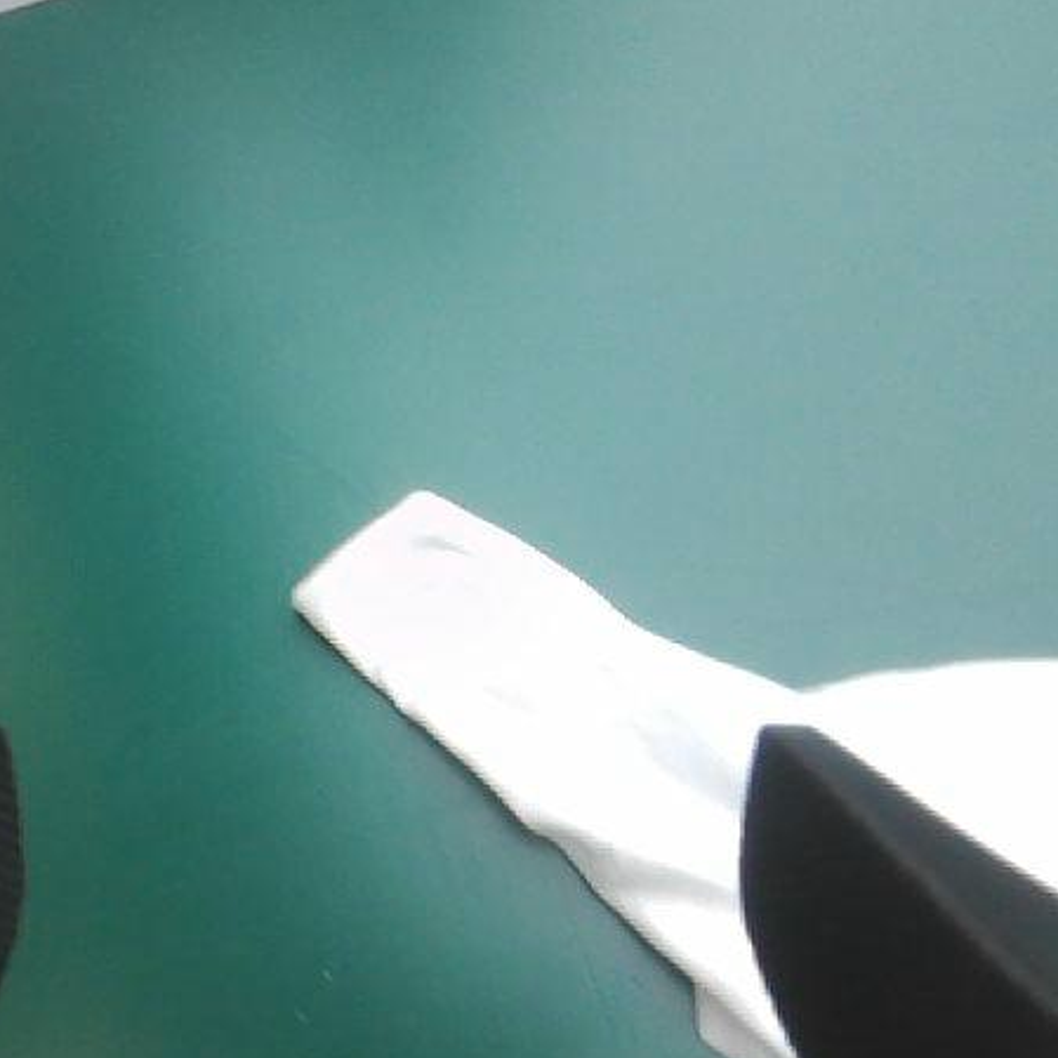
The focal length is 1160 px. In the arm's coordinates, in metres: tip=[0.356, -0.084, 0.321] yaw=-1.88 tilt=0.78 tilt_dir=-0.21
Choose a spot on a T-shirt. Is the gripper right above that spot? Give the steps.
T-shirt: pixel (576, 703)
Where the gripper would land: (475, 942)
Error right in the image ~ 0.036 m
Error up in the image ~ 0.069 m
Image right, in the arm's axes = (cos(yaw), sin(yaw)) = (cos(-1.88), sin(-1.88)) = (-0.304, -0.953)
Image up, in the arm's axes = (-sin(yaw), cos(yaw)) = (0.953, -0.304)
Move = error right * image right + error up * image up = 0.036 * (-0.304, -0.953) + 0.069 * (0.953, -0.304) = (0.055, -0.055) m
New position = tip + move = (0.356, -0.084) + (0.055, -0.055) = (0.411, -0.139) m
Distance to move = sqrt(0.055**2 + (-0.055)**2) = 0.078 m
Lined up (within 0.02 m)? 0.078 >= 0.02, so no
